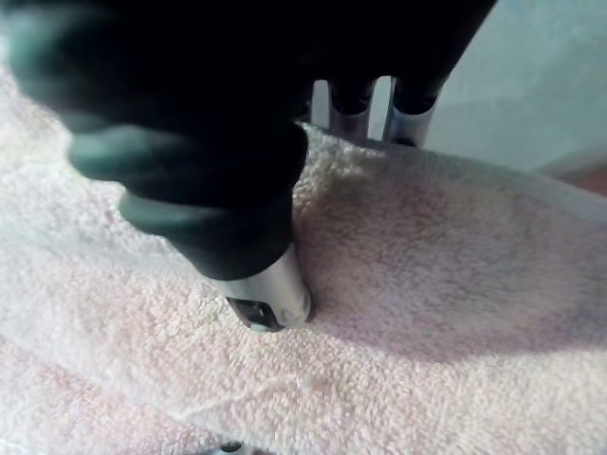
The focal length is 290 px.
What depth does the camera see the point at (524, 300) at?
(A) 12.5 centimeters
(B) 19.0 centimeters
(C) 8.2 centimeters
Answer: (A) 12.5 centimeters
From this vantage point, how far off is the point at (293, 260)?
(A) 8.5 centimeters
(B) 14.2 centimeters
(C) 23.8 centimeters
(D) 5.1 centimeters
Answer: (A) 8.5 centimeters
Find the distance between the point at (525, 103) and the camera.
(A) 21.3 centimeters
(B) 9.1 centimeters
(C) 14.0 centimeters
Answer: (C) 14.0 centimeters
